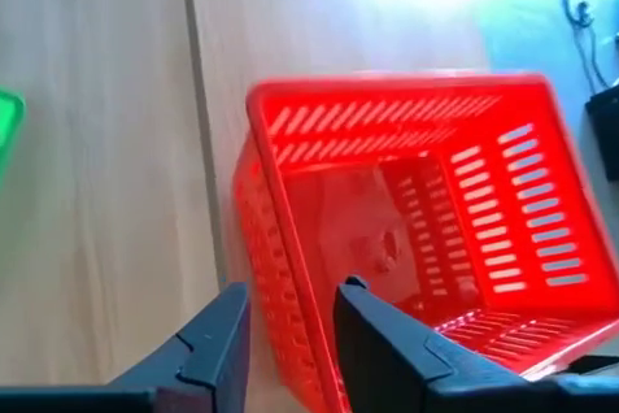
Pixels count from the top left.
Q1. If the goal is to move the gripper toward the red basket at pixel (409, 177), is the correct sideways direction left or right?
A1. Right

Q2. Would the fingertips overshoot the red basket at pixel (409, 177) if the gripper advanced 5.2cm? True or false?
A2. False

